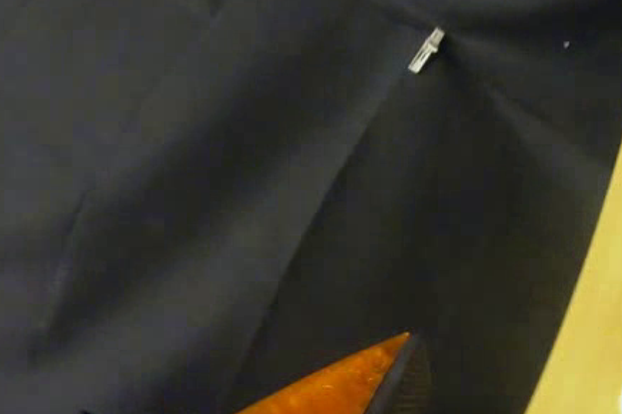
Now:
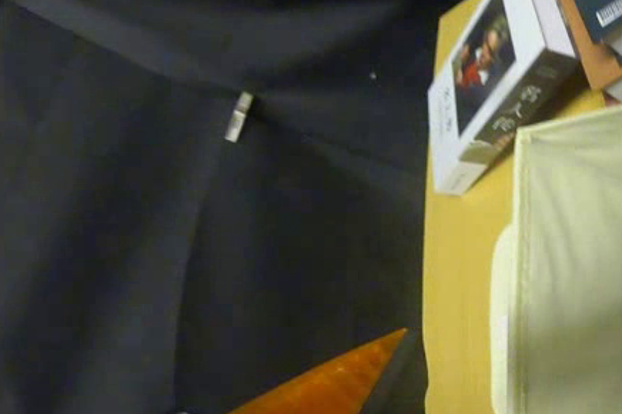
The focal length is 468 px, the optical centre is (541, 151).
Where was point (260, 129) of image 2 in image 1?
[444, 67]
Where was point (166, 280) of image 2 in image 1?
[304, 195]
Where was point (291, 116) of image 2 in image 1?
[478, 62]
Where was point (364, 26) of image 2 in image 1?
out of view
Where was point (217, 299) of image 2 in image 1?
[352, 224]
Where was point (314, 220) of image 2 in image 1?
[472, 169]
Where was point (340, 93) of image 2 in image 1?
[534, 53]
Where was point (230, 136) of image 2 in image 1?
[413, 66]
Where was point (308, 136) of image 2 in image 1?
[488, 85]
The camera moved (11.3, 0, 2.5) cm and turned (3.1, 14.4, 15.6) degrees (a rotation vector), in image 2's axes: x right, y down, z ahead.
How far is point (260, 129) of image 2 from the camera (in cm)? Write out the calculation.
Match in image 1: (444, 67)
Lens distortion: too large to triangulate
Depth ≈ 86.2 cm
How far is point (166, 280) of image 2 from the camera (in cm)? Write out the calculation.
Match in image 1: (304, 195)
Lens distortion: too large to triangulate
Depth ≈ 59.5 cm
